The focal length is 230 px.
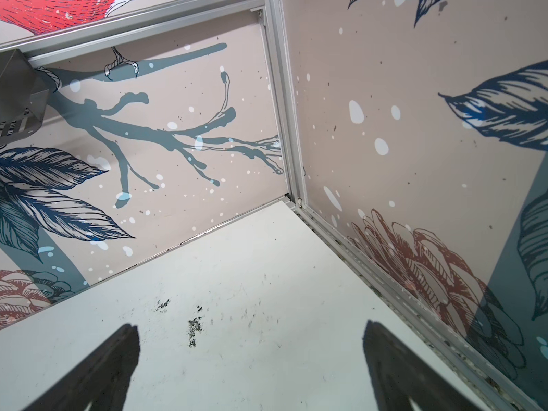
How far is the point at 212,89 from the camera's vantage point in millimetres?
474

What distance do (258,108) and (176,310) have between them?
0.433m

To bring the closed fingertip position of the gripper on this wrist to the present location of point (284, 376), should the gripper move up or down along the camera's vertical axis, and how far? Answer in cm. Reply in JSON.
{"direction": "down", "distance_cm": 16.1}

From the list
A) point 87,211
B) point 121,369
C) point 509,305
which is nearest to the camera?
point 121,369

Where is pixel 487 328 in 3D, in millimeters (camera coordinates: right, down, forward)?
(259, 141, 313)

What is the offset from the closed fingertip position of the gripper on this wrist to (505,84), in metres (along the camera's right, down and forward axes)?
(0.189, -0.138, 0.103)

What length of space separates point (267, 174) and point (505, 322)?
1.558 ft

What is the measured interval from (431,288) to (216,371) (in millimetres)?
334

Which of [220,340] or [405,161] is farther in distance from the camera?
[220,340]

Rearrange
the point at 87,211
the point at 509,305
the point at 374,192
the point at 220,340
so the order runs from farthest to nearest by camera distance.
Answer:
1. the point at 87,211
2. the point at 374,192
3. the point at 220,340
4. the point at 509,305

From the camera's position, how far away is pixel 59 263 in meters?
0.480

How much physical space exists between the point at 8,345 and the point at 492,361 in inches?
31.71

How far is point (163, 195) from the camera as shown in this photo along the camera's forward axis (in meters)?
0.525

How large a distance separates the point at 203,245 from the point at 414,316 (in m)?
0.421

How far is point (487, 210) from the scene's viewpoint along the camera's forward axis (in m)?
0.250

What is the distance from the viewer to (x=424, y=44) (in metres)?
0.236

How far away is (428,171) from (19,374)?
0.697 metres

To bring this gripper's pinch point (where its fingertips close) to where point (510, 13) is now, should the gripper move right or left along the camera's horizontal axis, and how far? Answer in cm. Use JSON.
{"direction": "right", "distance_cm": 17.7}

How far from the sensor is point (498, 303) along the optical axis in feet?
0.932

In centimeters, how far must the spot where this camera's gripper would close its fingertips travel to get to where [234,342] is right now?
30.3

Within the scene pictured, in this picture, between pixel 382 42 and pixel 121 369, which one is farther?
pixel 382 42

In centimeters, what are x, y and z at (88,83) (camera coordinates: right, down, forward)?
(-33.5, -20.6, 38.2)

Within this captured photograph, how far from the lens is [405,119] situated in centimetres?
28.7

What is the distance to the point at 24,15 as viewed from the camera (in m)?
0.314

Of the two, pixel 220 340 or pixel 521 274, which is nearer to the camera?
pixel 521 274

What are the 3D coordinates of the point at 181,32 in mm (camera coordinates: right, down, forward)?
(-172, -300, 408)

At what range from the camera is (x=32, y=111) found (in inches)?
10.65
